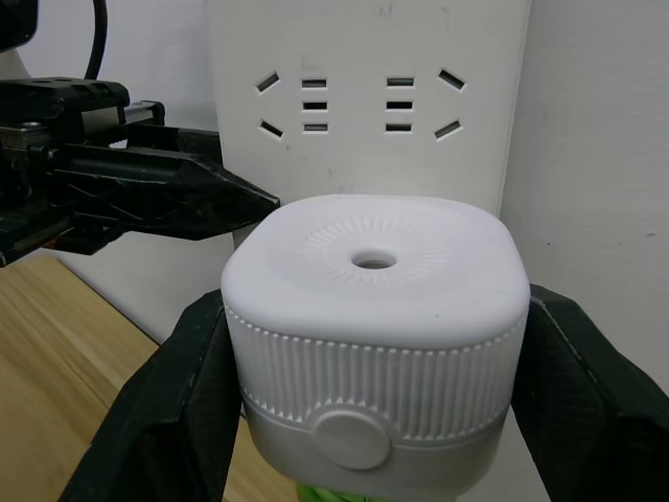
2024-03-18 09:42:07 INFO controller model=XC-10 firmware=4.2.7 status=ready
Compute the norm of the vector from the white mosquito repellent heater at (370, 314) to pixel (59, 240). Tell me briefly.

Looks like 119 mm.

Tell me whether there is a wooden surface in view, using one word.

Yes

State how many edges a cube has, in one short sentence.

A cube has twelve edges.

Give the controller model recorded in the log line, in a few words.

XC-10

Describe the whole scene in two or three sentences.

A white, rounded plastic device with a ribbed band and a small hole in its top is held between two dark gripper fingers. Behind it is a white power strip or socket panel with several slots, set against a pale wall. Another black gripper reaches in from the left, above a light wooden surface.

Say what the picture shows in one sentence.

A dark gripper holds a white plastic device in front of a white socket panel, with another black gripper close by on the left.

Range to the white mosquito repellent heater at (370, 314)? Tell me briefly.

Approximately 63 mm.

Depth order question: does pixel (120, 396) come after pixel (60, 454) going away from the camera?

Nope

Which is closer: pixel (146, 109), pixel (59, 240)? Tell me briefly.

Looks like pixel (59, 240).

